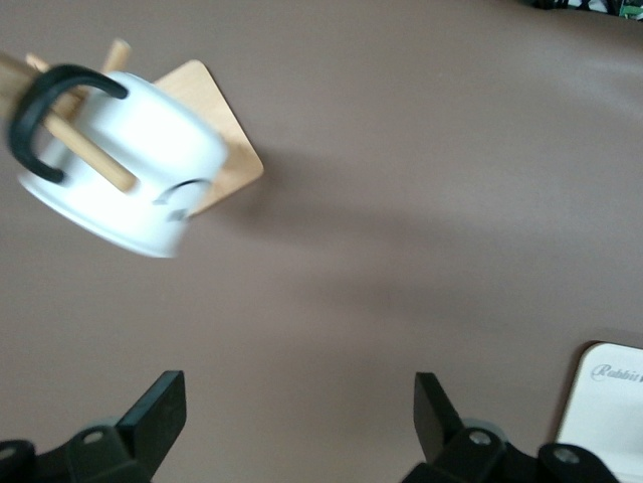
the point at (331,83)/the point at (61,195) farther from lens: the point at (331,83)
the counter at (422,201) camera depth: 52 cm
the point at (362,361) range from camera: 55 cm
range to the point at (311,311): 54 cm
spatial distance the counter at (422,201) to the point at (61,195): 42 cm
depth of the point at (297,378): 55 cm
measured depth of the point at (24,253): 50 cm
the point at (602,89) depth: 52 cm
